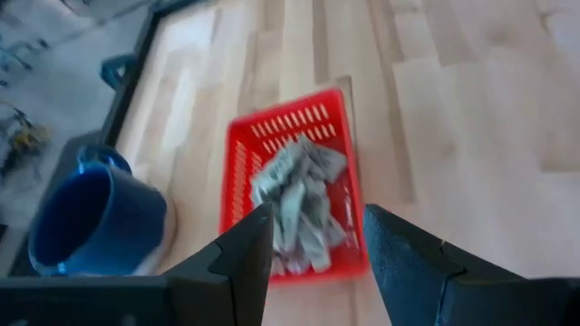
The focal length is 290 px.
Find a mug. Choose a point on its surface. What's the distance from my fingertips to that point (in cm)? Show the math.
Where the fingertips would meet: at (319, 217), depth ~ 11.0 cm
Mug: at (100, 231), depth ~ 24.4 cm
Forward = object depth - fingertip depth = 24.4 - 11.0 = 13.4 cm
Right of the fingertips ~ -17.2 cm
Down from the fingertips ~ 3.6 cm
Distance = sqrt(forward**2 + right**2 + down**2) = sqrt(13.4**2 + (-17.2)**2 + 3.6**2) = 22.1 cm
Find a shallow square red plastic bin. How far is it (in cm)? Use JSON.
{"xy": [313, 116], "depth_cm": 26.9}
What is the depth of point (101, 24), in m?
2.936
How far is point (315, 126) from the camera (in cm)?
27.9
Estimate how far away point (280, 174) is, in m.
0.244
